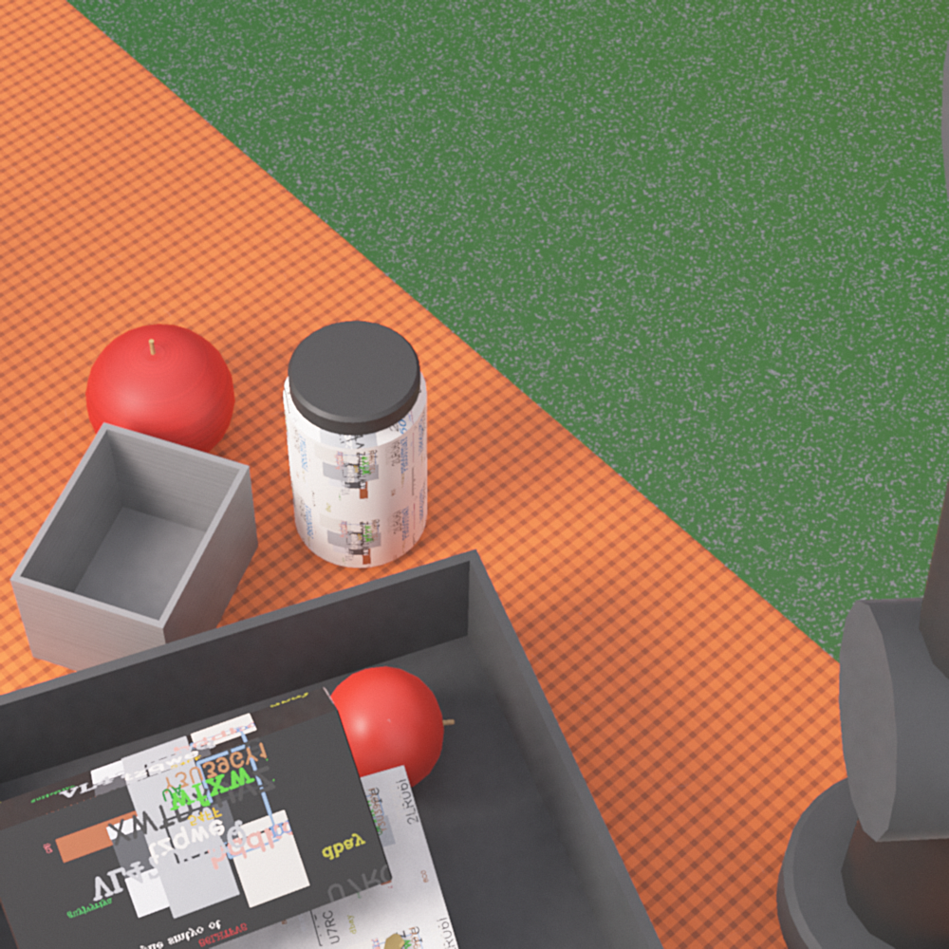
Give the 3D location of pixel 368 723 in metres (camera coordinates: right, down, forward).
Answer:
(-0.052, 0.123, 1.015)

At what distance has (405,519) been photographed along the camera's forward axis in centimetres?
112.2

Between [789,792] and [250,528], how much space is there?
324 mm

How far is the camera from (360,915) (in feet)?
3.166

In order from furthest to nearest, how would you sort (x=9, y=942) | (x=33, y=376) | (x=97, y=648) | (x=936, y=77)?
1. (x=936, y=77)
2. (x=33, y=376)
3. (x=97, y=648)
4. (x=9, y=942)

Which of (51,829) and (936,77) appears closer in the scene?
(51,829)

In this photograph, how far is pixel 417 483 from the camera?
3.640ft

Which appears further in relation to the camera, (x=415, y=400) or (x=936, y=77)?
(x=936, y=77)

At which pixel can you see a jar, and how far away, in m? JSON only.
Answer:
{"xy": [357, 443], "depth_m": 1.054}

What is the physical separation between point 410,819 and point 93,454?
10.78 inches

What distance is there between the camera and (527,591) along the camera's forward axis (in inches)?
44.88

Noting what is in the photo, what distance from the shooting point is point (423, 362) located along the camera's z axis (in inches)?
48.76

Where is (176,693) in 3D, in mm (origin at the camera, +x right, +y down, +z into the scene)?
(-153, 112, 1055)

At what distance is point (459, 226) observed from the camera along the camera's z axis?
249.3 centimetres

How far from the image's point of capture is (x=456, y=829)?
1048mm

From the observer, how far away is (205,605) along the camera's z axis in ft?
3.583

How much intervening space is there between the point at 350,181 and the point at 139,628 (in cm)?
155.6

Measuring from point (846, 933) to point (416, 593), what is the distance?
27.4 cm
